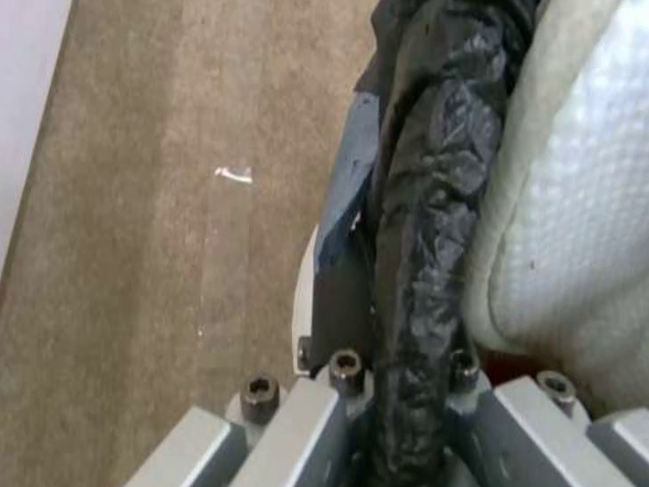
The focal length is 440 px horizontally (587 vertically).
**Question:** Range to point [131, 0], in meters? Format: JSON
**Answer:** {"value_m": 0.593}

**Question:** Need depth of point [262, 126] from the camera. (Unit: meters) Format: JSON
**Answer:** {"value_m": 0.546}

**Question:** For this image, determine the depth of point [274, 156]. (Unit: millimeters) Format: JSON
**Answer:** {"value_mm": 535}

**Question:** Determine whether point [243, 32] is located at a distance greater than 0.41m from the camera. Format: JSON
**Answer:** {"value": true}

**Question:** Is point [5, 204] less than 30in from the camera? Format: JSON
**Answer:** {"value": true}

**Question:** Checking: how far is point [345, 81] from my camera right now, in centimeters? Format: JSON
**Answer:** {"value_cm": 58.0}

